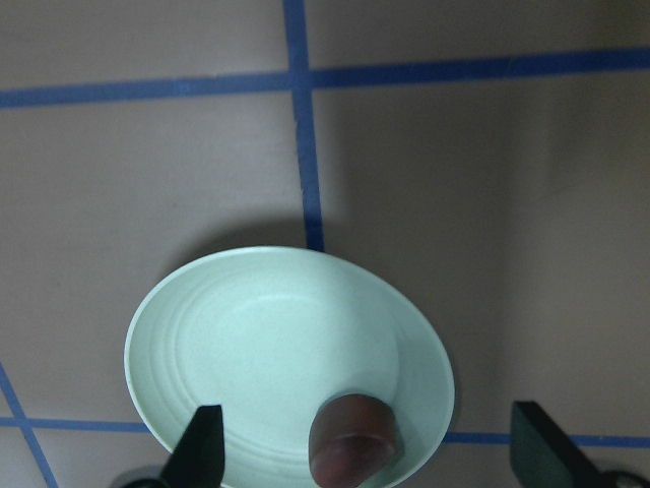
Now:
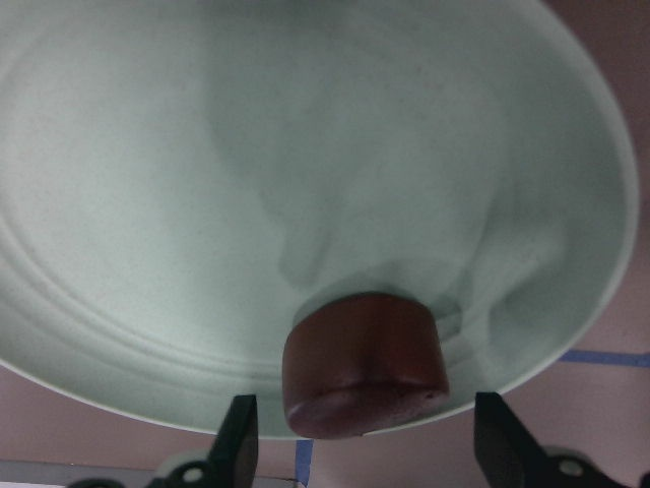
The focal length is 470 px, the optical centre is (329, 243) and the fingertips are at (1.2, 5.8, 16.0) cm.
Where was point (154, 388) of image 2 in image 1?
[238, 469]
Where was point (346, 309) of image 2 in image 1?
[342, 399]
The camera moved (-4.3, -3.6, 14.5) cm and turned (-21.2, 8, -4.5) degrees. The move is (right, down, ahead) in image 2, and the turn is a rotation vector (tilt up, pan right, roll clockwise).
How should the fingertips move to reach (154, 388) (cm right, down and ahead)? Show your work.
Match in image 1: (238, 469)
Lens distortion: small
Corrected for the turn = (238, 469) rotated by (21.2, -8, 4.5) degrees = (169, 275)
Shift in y = 275 − 388 = -113 px
Pixels from centre = 275 − 243 = 32 px
Depth = (focal length × move down − pixels from centre × move ahead) / shift = (470 × (-3.6) − 32 × 14.5) / (-113) = (-1692 − 464) / (-113) = -2156 / (-113) = 19.1 cm
Right of the camera = (x − centre x) × depth / focal length = (154 − 329) × 19.1 / 470 = -7.1 cm
Down from the camera = (y − centre y) × depth / focal length = (388 − 243) × 19.1 / 470 = 5.9 cm
From the fingertips = (right, down, depth) − fingertips = (-7.1, 5.9, 19.1) − (1.2, 5.8, 16.0) = (-8.3, 0.1, 3.1) cm
Is that point where the fingertips would close? no
